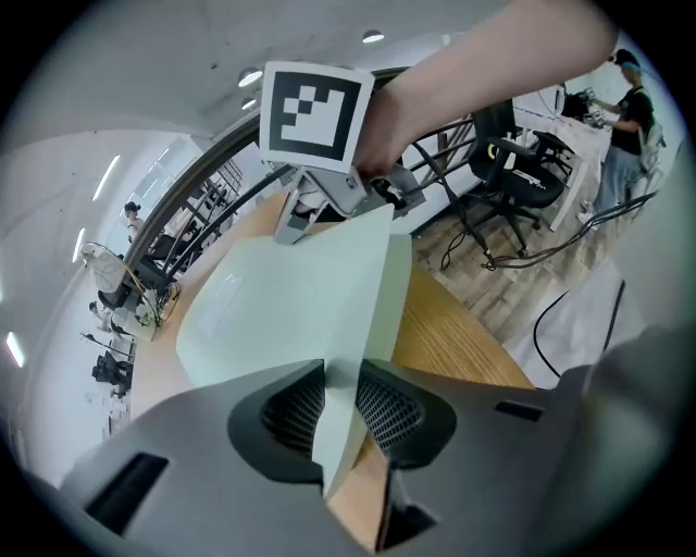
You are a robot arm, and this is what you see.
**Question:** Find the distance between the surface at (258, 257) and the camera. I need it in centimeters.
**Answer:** ~23.5 cm

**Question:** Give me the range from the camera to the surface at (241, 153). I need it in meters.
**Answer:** ~4.234 m

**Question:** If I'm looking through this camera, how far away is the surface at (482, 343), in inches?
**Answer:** ~5.6 in

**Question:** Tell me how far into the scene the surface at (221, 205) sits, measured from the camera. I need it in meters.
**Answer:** ~2.665 m

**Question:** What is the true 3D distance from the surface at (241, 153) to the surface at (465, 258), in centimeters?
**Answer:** ~685.1 cm

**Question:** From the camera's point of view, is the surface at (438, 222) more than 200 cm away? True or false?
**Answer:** False

